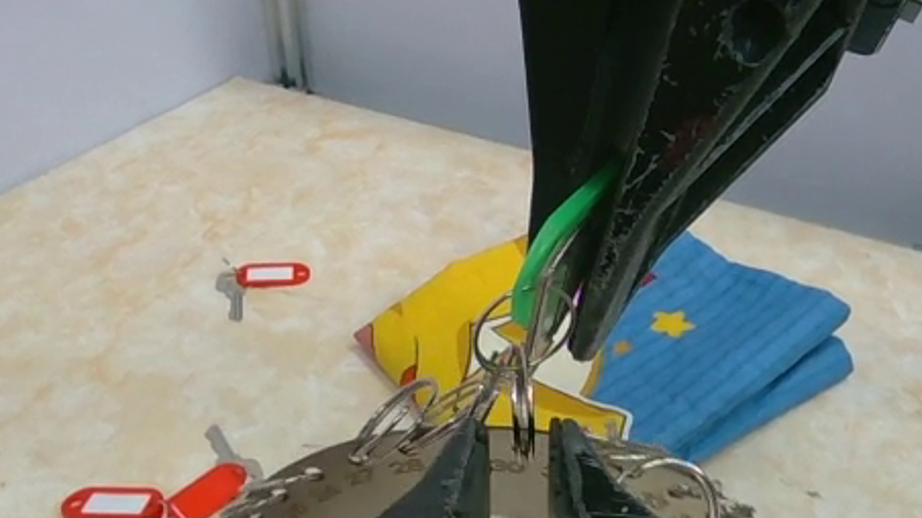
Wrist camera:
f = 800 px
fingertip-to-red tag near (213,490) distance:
29.5 cm
